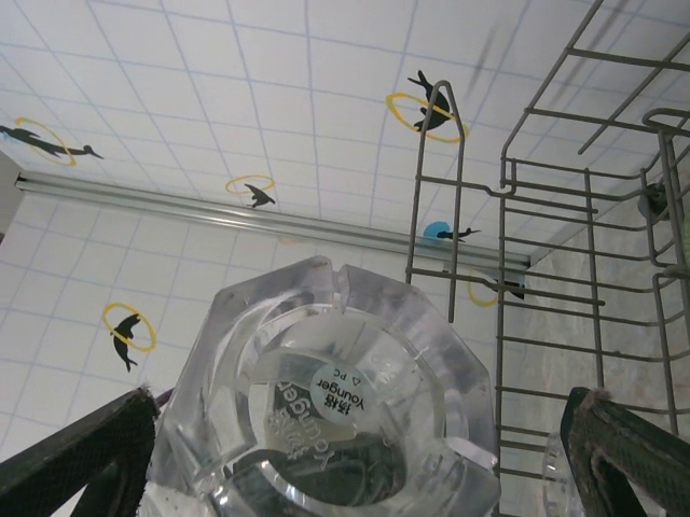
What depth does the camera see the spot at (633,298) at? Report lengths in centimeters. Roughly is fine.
Measured from the camera, the spot at (633,298) is 43 centimeters away.
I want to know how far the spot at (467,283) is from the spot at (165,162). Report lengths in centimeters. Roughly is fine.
The distance of the spot at (467,283) from the spot at (165,162) is about 56 centimeters.
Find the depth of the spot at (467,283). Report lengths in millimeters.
The distance from the camera to the spot at (467,283) is 776 millimeters.
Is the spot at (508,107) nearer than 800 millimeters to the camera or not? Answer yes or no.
yes
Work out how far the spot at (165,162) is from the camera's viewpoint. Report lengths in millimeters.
From where the picture was taken, the spot at (165,162) is about 666 millimeters away.
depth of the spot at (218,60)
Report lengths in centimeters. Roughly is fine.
In camera coordinates, the spot at (218,60) has a depth of 45 centimeters.
